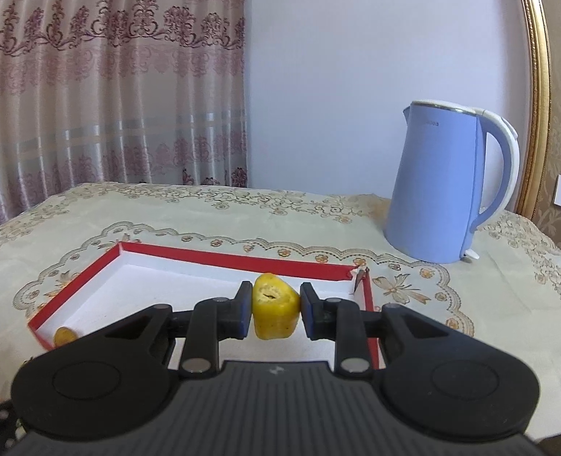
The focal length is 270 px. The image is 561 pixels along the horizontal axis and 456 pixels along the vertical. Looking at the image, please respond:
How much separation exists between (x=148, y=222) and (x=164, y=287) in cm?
21.4

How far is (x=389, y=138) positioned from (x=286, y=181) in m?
0.537

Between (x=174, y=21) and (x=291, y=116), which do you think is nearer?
(x=174, y=21)

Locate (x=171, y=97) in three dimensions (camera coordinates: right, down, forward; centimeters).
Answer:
(-45.8, -54.4, 97.7)

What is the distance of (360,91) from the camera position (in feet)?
3.234

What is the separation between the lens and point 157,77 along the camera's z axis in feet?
2.891

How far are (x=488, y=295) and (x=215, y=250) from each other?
39.5 centimetres

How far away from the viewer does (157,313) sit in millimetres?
82

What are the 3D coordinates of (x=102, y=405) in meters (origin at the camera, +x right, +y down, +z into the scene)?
(-0.036, 0.036, 0.037)

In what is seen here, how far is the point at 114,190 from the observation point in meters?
0.632

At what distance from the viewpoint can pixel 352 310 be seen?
9.0 cm

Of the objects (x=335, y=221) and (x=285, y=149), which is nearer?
(x=335, y=221)

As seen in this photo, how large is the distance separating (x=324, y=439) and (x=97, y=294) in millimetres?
335

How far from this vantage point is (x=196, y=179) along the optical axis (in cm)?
125.7

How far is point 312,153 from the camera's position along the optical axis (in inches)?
47.05

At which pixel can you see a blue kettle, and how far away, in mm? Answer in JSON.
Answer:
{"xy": [447, 180], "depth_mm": 319}

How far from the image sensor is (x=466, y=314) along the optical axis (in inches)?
9.98

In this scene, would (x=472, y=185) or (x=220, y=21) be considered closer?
(x=472, y=185)
